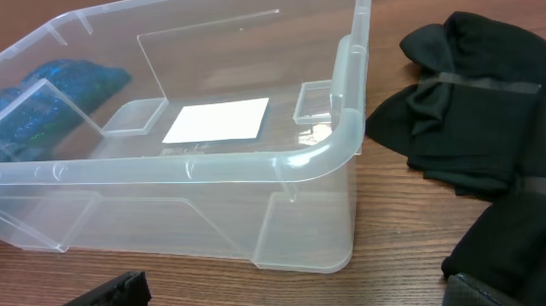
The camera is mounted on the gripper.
Q1. Looking at the wrist camera feed, what's the up/down separation between the container seen at column 72, row 168 and the gripper's pointing line? Use cm.
A1. Up by 0.4 cm.

Q2. How much approach distance remains between the fingertips and the container seen at column 72, row 168?
(A) 7.9 cm
(B) 4.2 cm
A2. A

Q3. What lateral correction lines the TCP up with the container seen at column 72, row 168?
(A) right by 11.7 cm
(B) left by 11.7 cm
A3. B

